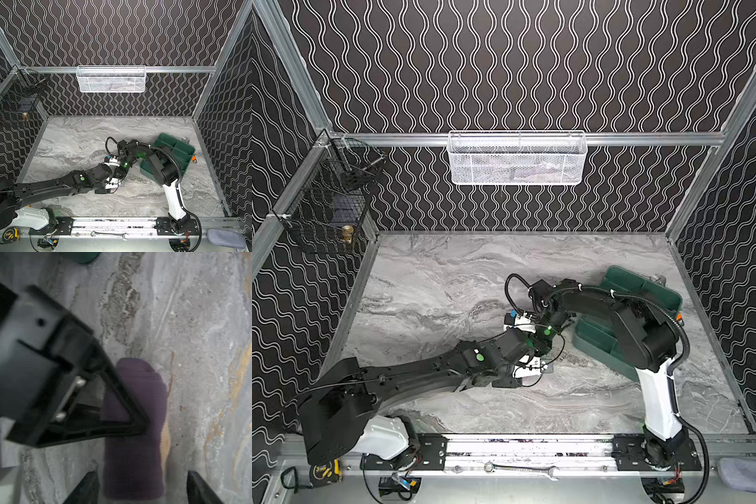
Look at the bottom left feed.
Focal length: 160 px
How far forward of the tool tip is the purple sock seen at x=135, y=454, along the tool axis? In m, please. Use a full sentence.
In the gripper's forward direction, the gap from the tips to the purple sock seen at x=135, y=454 measures 0.033 m.
